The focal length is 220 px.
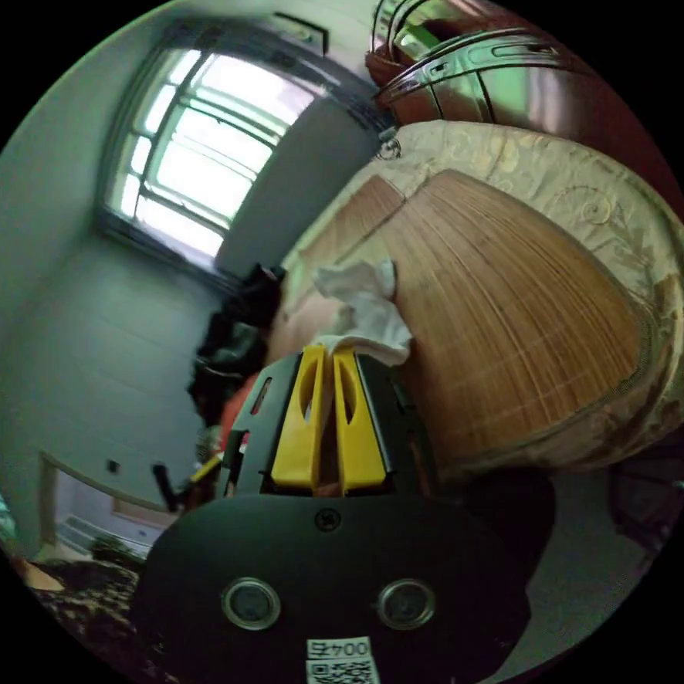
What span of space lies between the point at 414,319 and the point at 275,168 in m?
2.742

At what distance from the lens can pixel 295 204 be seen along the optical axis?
2.398 meters

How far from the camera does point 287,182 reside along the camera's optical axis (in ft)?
7.203

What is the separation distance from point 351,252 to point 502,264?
2.377 ft

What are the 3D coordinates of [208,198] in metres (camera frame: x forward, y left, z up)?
(2.389, 1.897, 2.141)

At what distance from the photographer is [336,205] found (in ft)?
5.249

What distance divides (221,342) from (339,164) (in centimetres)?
233.4

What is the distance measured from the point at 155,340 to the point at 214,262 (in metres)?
1.524

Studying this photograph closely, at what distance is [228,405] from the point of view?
3.808 feet

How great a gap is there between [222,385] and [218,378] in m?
0.062

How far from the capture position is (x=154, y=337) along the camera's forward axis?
2.207 m

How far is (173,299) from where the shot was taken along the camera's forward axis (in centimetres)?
262.7

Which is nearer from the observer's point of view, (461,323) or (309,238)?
(461,323)

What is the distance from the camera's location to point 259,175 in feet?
6.953

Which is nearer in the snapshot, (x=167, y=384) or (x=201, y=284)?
(x=167, y=384)

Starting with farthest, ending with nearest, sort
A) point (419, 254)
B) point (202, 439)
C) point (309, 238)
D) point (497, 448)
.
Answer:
1. point (309, 238)
2. point (202, 439)
3. point (419, 254)
4. point (497, 448)

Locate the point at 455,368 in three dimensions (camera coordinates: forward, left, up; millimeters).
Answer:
(389, -223, -49)

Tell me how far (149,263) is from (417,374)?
4.094 meters

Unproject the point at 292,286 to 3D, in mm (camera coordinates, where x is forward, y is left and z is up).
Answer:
(1478, 344, 394)

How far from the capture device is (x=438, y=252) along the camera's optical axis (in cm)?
55.9

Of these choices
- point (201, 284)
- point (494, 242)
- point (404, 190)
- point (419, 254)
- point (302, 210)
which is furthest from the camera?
point (201, 284)

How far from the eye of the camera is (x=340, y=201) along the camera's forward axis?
158.1cm
